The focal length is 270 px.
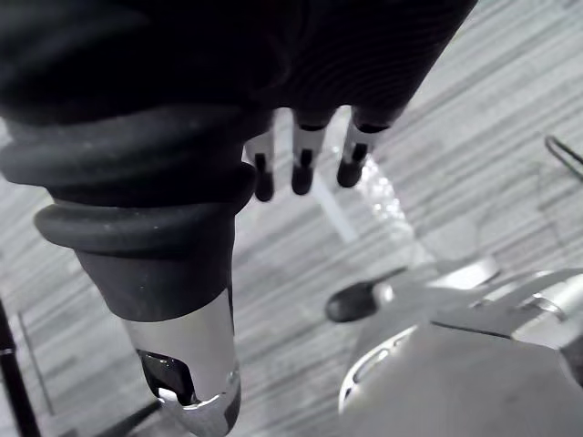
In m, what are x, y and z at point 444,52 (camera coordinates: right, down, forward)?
(0.335, -0.371, 0.574)

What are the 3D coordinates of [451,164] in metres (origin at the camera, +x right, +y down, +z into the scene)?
(0.332, -0.130, 0.549)

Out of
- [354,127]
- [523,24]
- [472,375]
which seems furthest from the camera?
[523,24]

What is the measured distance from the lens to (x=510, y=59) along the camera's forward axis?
54.1 centimetres

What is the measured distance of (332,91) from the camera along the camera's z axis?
3.16 inches

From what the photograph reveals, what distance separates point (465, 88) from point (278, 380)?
716 millimetres

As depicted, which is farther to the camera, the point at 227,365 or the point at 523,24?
the point at 523,24

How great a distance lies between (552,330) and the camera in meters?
0.202

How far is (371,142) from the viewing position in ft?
0.461

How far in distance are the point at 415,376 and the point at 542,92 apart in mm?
643

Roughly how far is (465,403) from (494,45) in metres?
0.696

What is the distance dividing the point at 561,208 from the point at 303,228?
0.474 m

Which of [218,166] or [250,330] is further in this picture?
[250,330]

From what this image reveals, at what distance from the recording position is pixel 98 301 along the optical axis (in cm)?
74.0

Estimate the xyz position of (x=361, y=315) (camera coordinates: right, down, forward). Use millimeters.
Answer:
(154, 173, 554)

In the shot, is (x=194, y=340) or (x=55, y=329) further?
(x=55, y=329)

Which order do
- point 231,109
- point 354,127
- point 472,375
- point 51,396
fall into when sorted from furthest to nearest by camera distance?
1. point 51,396
2. point 472,375
3. point 354,127
4. point 231,109

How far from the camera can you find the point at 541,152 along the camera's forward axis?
1.685 feet

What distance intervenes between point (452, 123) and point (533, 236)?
0.261m

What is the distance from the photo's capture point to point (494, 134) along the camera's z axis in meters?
0.537

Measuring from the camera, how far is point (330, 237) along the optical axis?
586mm

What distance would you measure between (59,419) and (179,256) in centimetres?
104.0

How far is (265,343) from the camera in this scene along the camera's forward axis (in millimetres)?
600
